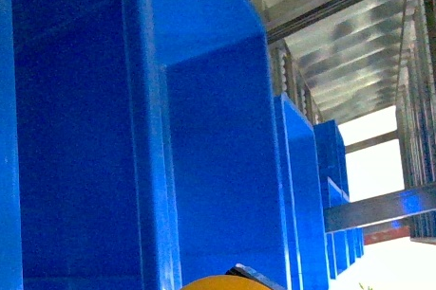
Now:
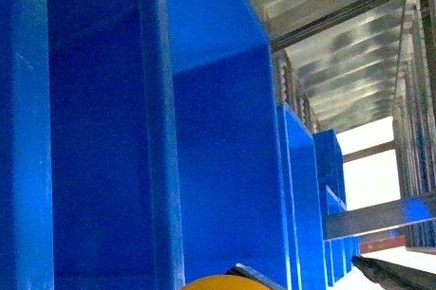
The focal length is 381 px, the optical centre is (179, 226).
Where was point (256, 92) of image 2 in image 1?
[251, 83]
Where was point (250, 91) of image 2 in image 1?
[244, 82]
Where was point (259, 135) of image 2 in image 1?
[255, 128]
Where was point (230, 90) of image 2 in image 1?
[224, 82]
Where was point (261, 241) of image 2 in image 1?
[258, 236]
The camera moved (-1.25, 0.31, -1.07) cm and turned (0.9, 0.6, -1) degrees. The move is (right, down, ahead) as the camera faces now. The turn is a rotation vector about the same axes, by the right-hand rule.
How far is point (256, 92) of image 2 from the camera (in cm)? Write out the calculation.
In image 1: (251, 83)
Lens distortion: small
Without the rotation = (251, 83) rotated by (-0.9, -0.6, 1) degrees = (249, 91)
Parallax in x = 249 - 256 = -7 px, too small to triangulate
Depth by eye: about 54.1 cm
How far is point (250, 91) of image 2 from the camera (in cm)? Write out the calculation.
In image 1: (244, 82)
Lens distortion: small
Without the rotation = (244, 82) rotated by (-0.9, -0.6, 1) degrees = (242, 90)
Parallax in x = 242 - 250 = -8 px, too small to triangulate
Depth by eye: about 54.5 cm
